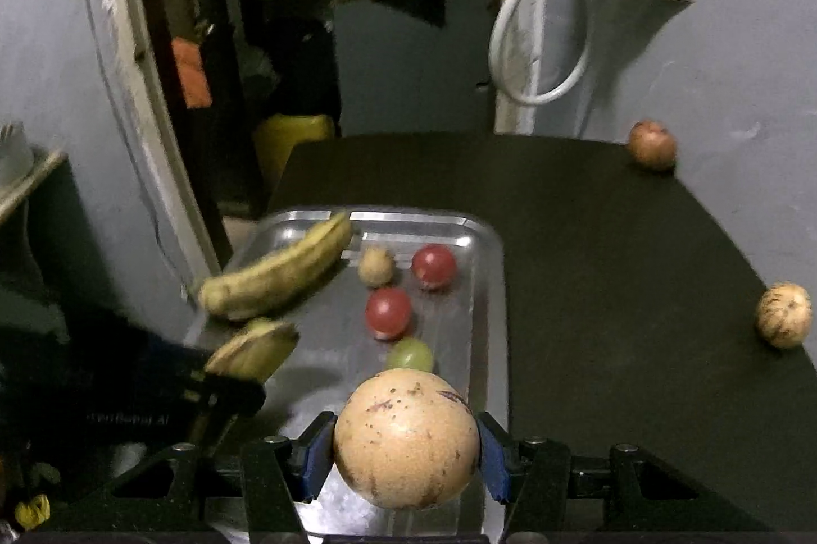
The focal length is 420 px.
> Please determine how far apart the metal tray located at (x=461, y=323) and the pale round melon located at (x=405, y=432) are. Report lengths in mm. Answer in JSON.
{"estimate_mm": 172}
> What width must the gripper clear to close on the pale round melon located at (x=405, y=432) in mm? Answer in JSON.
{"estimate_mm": 45}
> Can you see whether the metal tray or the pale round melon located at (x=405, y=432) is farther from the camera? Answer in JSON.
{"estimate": "metal tray"}
